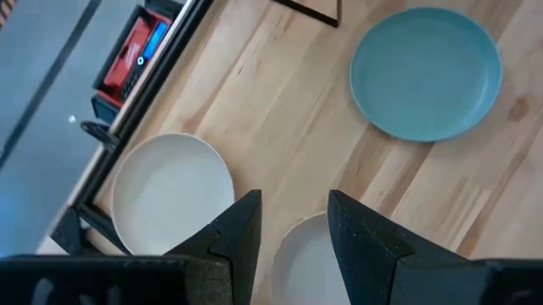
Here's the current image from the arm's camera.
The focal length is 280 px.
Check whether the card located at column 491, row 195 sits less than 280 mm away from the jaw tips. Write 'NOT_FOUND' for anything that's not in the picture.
NOT_FOUND
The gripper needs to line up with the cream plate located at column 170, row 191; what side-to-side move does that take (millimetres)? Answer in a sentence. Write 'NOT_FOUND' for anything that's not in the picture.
It's 174 mm to the left.
